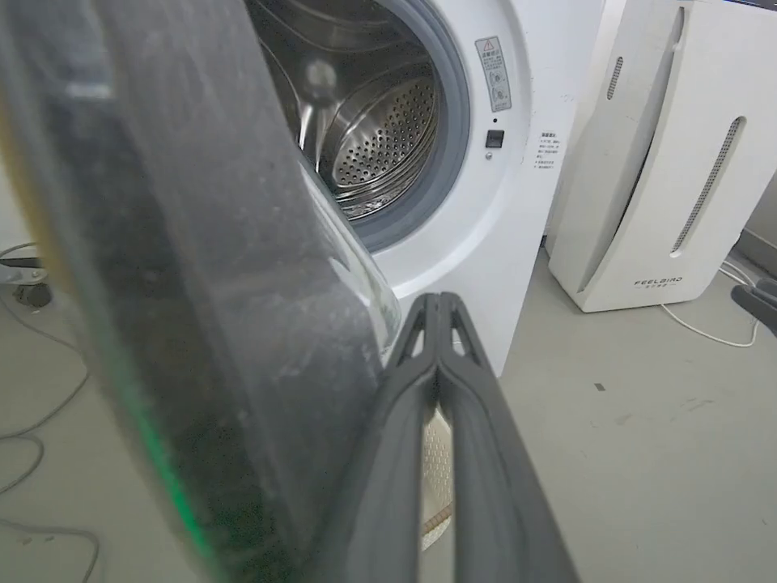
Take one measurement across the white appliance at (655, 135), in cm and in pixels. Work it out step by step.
True size ≈ 41.3 cm
Edges: (593, 112), (769, 178)
Size in the image = √((769 - 593)² + (178 - 112)²) = 188 px
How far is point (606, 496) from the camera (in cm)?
62.8
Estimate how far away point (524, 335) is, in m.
0.926
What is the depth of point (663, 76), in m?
0.693
